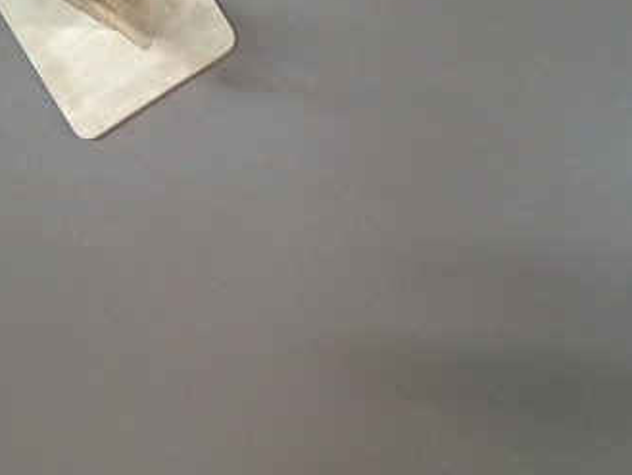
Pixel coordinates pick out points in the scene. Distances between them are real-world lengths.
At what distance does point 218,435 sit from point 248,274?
0.147 meters

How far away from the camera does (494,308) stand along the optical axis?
639mm

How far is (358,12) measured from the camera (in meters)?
0.619

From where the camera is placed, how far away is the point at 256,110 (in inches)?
24.72

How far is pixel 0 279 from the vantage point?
25.38 inches

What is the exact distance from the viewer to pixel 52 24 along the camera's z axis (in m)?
0.619

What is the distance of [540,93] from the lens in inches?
24.53

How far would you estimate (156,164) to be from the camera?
24.93 inches

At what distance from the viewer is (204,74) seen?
626 mm

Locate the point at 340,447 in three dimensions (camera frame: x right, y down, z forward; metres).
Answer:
(0.021, 0.183, 0.652)

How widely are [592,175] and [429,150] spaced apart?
13.5cm

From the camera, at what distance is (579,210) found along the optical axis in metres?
0.631

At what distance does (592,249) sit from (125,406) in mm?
423

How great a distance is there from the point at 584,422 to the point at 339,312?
0.748 ft

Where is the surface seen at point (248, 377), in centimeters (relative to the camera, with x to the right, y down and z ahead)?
(-6.0, 12.2, 64.8)

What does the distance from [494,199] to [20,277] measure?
1.366 feet

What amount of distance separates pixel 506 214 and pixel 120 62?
349 mm

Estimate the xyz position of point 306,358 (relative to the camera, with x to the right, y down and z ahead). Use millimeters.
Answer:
(-10, 105, 646)
